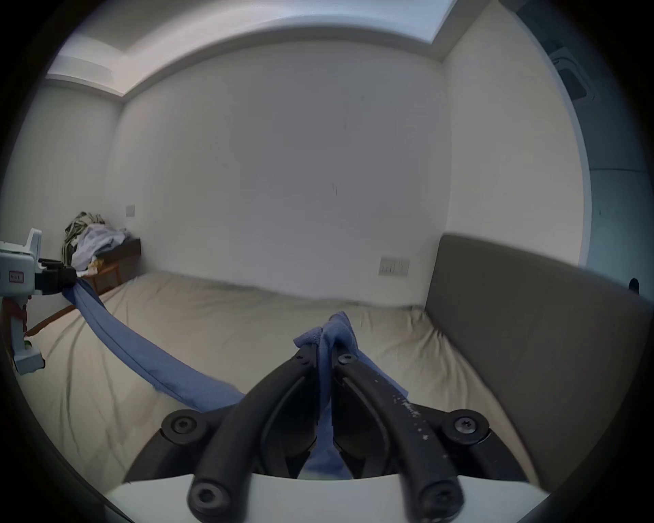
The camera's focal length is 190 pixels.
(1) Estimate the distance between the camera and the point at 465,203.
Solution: About 79.8 cm
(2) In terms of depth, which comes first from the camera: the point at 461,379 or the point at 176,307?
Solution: The point at 461,379
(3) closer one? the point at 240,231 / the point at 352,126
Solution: The point at 352,126
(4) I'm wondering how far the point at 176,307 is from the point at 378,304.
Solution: About 112.5 cm
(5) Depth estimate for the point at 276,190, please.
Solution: About 101.1 cm
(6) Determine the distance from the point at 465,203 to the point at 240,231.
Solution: About 126.3 cm
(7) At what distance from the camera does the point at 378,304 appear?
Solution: About 112.7 cm
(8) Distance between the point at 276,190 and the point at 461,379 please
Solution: About 123.8 cm
